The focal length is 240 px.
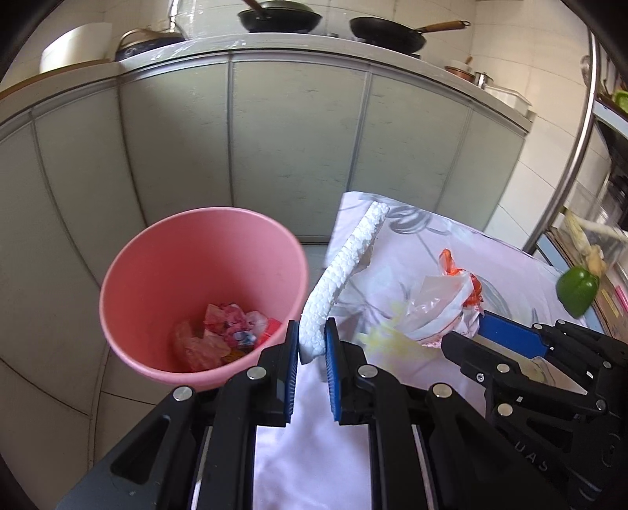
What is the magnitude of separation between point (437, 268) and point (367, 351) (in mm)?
157

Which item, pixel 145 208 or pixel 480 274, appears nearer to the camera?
pixel 480 274

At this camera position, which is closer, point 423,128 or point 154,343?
point 154,343

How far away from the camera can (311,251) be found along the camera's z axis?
970mm

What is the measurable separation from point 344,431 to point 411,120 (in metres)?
0.824

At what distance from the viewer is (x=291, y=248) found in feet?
0.854

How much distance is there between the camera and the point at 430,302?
0.130 metres

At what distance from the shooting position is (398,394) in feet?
0.213

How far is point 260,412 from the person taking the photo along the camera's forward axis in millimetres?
65

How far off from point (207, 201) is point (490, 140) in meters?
1.113

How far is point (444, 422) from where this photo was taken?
0.051 meters

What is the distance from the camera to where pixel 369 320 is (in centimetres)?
21.3

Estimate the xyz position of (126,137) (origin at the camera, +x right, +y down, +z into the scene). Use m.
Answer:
(-0.614, -0.426, 0.537)

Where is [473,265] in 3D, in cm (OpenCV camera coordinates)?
(22.8, -0.1, 29.0)

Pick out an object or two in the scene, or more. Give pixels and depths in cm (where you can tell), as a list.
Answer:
- green pepper [577,290]
- long white foam strip [345,267]: 12.2 cm
- pink bin [165,251]: 27.9 cm

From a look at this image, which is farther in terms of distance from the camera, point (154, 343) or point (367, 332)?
point (154, 343)

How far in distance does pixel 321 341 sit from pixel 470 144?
0.963m

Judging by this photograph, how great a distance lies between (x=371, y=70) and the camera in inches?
20.34
